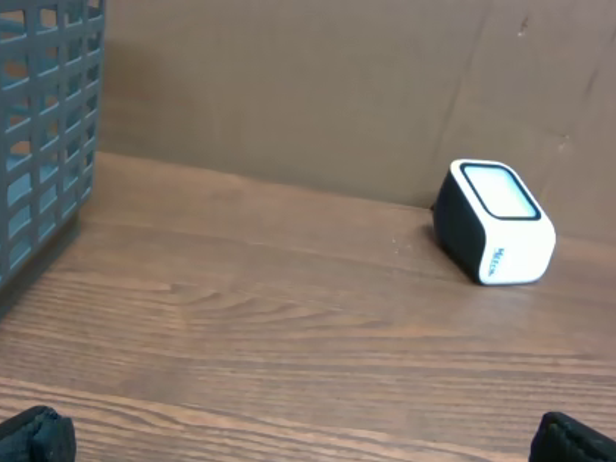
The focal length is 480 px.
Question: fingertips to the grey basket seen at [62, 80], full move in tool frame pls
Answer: 151 millimetres to the left, then 45 millimetres up, then 260 millimetres forward

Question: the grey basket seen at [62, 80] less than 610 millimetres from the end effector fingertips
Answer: yes

